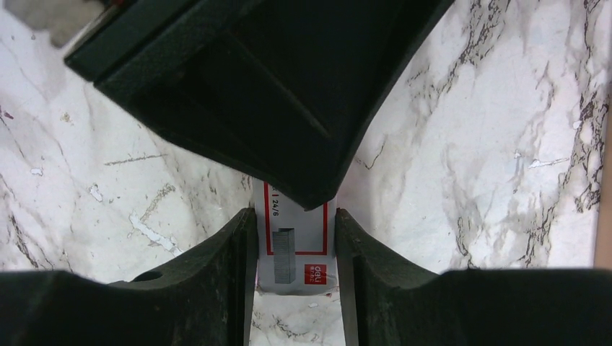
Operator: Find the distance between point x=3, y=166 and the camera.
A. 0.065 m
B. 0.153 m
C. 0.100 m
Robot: B.
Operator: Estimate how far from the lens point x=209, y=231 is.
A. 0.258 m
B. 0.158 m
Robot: B.
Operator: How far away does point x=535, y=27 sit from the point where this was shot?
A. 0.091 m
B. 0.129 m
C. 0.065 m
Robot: B.
